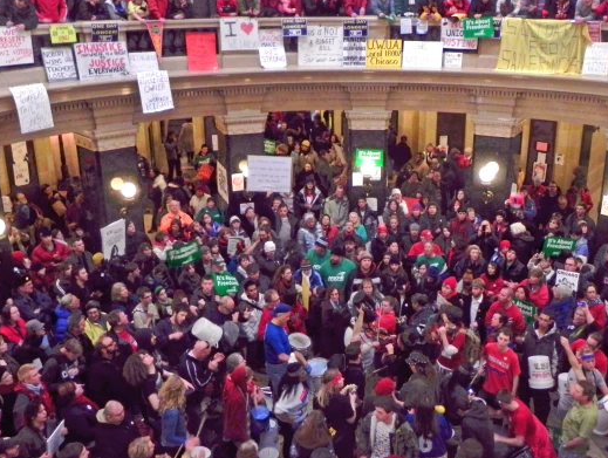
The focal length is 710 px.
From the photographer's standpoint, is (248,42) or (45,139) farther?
(45,139)

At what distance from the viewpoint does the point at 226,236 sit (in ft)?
41.3

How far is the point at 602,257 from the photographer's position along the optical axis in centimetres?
1133

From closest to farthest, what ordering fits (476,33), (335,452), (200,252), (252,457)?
(252,457) → (335,452) → (200,252) → (476,33)

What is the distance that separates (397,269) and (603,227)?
594cm

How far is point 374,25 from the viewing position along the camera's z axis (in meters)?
15.4

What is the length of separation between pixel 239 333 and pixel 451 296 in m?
3.20

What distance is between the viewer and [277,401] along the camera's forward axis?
27.5ft

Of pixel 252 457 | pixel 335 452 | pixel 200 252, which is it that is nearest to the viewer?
pixel 252 457

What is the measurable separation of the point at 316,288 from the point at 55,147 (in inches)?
475

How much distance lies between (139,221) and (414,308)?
753 cm

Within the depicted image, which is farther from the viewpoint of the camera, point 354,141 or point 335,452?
point 354,141

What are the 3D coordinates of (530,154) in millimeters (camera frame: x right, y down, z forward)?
(6444, -2138, 20027)

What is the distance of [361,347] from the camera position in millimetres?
8536

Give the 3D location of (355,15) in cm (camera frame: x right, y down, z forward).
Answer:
(112, -460, 1540)

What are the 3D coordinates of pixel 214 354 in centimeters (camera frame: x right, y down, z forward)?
(-105, 148, 854)

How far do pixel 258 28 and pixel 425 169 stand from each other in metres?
5.21

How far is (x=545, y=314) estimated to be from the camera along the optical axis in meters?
8.52

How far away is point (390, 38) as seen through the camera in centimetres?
1555

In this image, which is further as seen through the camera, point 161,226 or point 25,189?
point 25,189

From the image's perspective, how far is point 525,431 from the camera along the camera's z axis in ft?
23.1

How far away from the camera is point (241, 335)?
370 inches

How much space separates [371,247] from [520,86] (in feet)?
17.5
